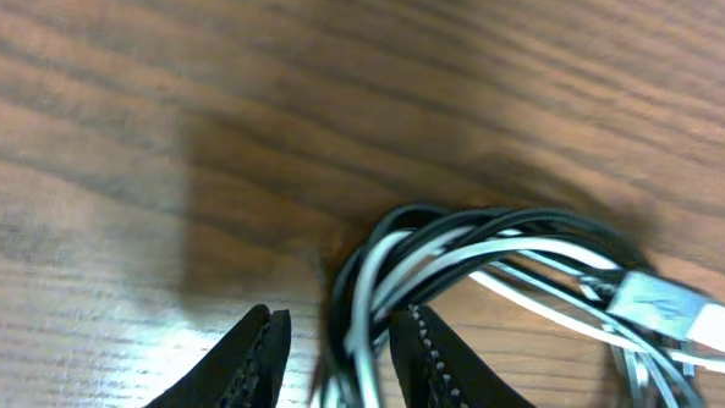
Measured from the fingertips, the white connector at (664, 307) is 9.3 cm away.
